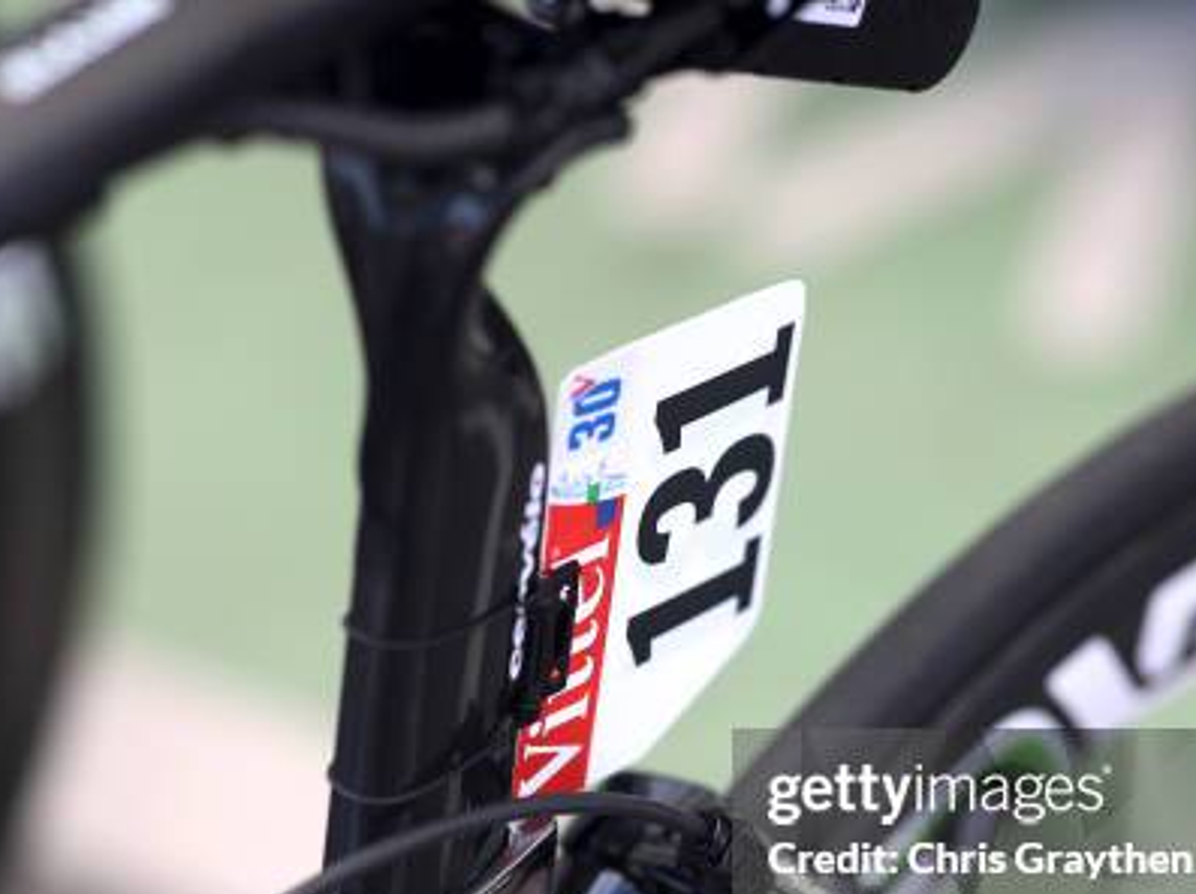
Prompt: Sanity check: how long is the white number plate at pixel column 661, row 525 really in millimetres? Reply in plain English.
Response: Tip to tip, the white number plate at pixel column 661, row 525 measures about 120 millimeters.

Prompt: How far back from the lens is the white number plate at pixel column 661, row 525 in millimetres? Reply in plain English.
Response: The image puts the white number plate at pixel column 661, row 525 at a depth of 1014 millimeters.

